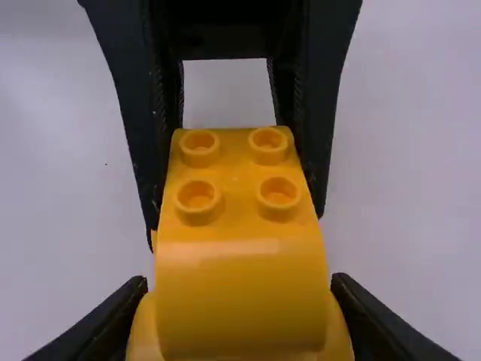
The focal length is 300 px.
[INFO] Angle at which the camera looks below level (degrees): 48
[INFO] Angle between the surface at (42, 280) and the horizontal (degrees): 0
